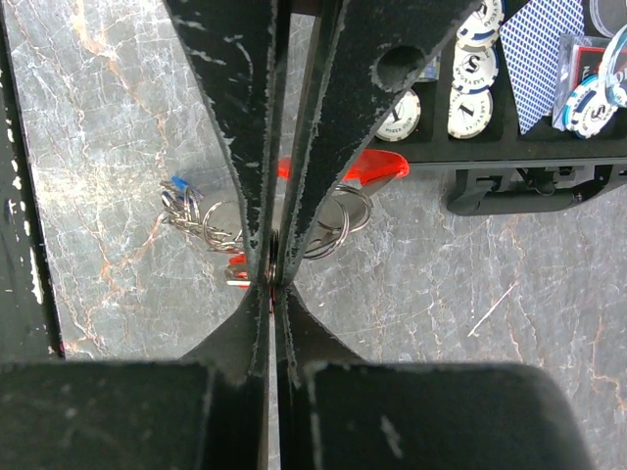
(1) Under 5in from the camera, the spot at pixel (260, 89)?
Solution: Yep.
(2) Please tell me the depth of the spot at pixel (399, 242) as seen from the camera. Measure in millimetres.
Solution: 374mm.
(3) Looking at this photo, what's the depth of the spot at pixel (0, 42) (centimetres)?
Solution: 25.7cm.
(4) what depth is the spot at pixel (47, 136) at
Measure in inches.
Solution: 11.0in.
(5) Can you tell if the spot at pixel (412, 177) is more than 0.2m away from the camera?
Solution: Yep.
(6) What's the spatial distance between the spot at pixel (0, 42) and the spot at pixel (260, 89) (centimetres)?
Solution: 28.2cm.
